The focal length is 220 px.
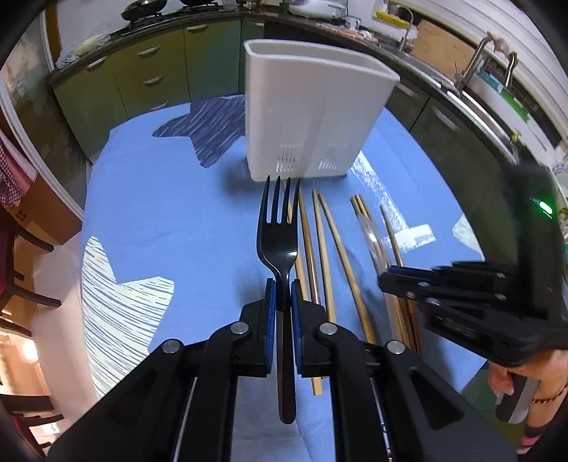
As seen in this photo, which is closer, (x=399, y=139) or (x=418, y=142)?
(x=399, y=139)

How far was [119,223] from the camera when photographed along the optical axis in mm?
215

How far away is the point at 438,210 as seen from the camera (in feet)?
0.96

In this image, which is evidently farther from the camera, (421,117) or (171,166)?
(421,117)

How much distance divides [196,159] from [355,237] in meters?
0.23

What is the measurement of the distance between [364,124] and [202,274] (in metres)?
0.23

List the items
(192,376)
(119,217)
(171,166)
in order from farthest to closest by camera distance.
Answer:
(171,166), (119,217), (192,376)

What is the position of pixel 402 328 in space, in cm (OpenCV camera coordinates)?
(13.1, 10.5, 19.6)

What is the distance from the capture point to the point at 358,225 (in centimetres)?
25.5

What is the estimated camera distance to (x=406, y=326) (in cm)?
20.0

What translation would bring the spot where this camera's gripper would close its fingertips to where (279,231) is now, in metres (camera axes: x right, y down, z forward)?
(-0.001, -0.036, -0.001)

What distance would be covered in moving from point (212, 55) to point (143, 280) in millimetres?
1578

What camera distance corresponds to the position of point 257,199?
253mm

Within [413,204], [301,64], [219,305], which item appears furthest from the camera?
[413,204]

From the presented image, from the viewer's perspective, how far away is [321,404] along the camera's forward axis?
15.8cm

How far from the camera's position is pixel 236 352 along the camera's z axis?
69 millimetres

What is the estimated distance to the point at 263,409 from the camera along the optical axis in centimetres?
15.2

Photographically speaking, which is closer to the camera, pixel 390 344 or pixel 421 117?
pixel 390 344

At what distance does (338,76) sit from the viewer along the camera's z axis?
0.14 meters

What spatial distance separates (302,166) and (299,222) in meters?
0.07

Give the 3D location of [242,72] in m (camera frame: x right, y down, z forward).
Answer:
(-0.301, -1.205, 1.304)

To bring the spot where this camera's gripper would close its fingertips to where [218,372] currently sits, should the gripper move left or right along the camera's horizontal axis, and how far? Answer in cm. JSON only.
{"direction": "left", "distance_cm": 1.9}

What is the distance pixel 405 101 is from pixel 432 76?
6.80 inches

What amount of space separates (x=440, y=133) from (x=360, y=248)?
0.66 m

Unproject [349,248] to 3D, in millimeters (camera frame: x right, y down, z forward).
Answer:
(76, 18, 238)

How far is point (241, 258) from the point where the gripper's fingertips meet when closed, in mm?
97

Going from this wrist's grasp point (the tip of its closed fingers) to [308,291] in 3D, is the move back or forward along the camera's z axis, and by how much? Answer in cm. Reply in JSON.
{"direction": "forward", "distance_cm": 8.0}
